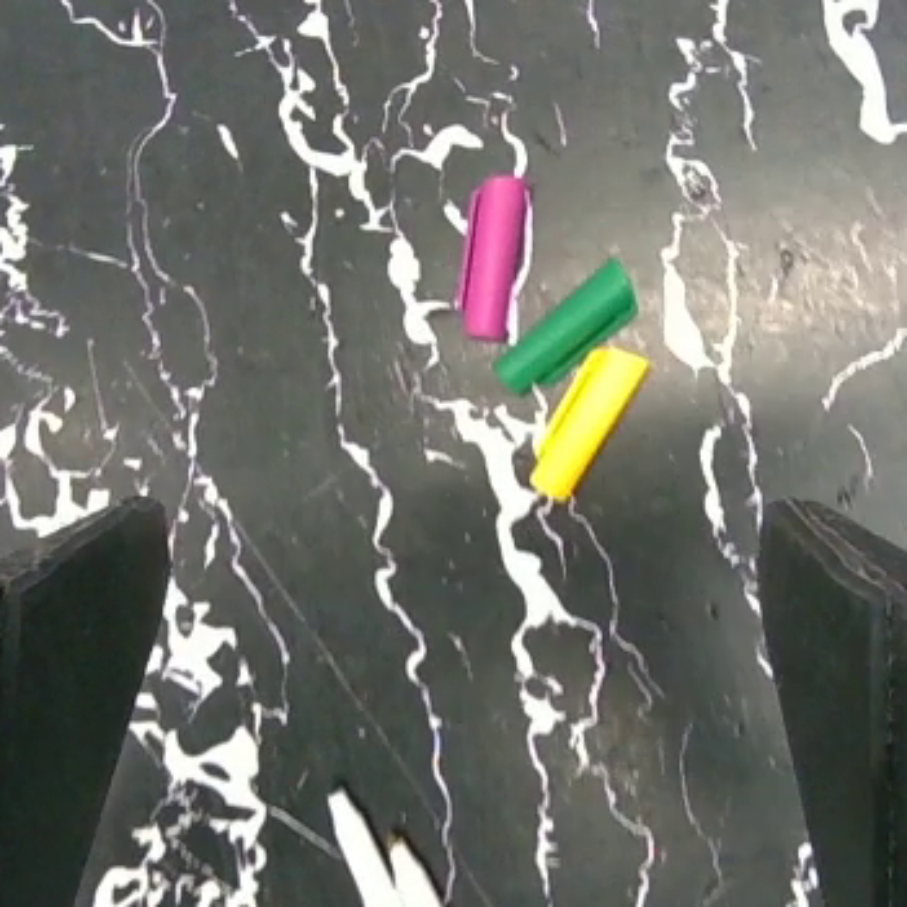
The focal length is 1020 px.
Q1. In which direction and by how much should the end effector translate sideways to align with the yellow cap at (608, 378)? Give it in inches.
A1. 1.3 inches to the right

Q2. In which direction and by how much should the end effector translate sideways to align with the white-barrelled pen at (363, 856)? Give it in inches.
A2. 1.3 inches to the left

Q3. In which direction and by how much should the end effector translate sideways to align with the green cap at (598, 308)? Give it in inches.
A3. 1.2 inches to the right

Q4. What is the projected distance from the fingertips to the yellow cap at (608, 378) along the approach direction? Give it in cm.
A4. 8.4 centimeters

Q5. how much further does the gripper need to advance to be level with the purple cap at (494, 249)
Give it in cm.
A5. 11.3 centimeters

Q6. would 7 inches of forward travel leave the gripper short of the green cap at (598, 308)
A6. No

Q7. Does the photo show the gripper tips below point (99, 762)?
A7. No

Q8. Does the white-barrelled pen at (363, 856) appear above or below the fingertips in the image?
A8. Below

